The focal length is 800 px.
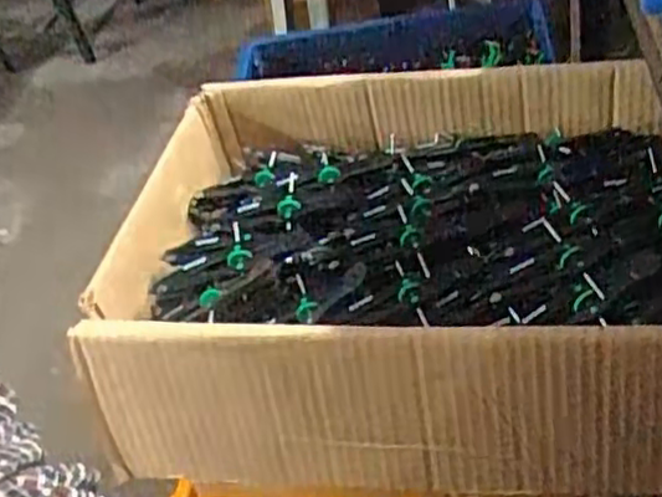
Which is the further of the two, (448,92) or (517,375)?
(448,92)

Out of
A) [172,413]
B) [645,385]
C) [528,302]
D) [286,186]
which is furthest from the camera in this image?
[286,186]

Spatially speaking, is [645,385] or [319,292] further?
[319,292]

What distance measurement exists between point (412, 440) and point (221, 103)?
0.43 meters

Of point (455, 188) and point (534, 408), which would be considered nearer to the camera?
point (534, 408)

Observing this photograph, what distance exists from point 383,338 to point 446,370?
0.137 feet

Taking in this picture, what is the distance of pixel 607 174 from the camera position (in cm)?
54.7

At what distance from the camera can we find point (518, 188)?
0.57 meters

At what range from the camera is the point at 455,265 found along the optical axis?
52.2 cm

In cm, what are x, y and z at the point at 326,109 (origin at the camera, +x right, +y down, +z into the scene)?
(-0.3, -12.8, 74.4)

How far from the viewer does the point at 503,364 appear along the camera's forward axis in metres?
0.45

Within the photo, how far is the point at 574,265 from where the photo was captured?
48.5 cm

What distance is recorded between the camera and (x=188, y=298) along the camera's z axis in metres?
0.57

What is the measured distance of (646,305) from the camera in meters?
0.46

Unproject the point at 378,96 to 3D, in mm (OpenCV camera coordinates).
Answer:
(42, -131, 691)

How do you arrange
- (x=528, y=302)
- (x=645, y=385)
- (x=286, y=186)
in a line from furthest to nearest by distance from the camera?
(x=286, y=186) → (x=528, y=302) → (x=645, y=385)

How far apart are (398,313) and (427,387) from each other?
5.8cm

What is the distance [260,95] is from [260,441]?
0.35 m

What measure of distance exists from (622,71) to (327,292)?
0.29 metres

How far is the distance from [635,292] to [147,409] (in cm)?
32.6

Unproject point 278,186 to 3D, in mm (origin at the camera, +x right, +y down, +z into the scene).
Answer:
(-40, -48, 637)

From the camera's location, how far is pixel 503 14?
4.189 feet

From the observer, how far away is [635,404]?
437mm
